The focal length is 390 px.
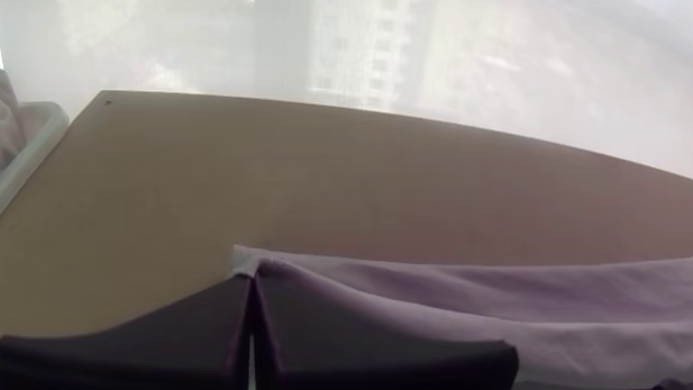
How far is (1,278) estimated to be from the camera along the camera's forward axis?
17.0cm

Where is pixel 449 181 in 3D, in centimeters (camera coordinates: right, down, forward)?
(8.6, -1.0, 31.4)

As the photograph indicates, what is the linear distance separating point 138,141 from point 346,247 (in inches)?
7.83

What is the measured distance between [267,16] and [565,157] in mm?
436

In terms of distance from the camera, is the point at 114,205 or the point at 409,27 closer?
the point at 114,205

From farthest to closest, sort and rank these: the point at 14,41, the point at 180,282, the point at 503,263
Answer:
the point at 14,41
the point at 503,263
the point at 180,282

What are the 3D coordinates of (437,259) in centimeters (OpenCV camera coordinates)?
(6.2, 4.2, 25.1)

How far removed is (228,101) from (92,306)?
239mm

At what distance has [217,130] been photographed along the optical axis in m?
0.318

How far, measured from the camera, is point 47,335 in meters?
0.156

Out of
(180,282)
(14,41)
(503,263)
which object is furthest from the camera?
(14,41)

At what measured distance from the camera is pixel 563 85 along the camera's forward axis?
582mm

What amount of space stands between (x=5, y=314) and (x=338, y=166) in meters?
0.261

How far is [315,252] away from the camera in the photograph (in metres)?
0.240

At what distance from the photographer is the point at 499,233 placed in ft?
0.913

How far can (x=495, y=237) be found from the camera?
0.274 metres

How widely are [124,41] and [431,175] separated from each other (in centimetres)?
51.7

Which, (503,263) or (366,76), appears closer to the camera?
(503,263)

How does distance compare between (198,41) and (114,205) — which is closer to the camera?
(114,205)

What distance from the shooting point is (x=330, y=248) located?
0.243m

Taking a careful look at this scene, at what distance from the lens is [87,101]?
22.62 inches

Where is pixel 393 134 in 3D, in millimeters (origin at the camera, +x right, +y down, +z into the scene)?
(44, -55, 352)

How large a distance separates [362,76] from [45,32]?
558 mm
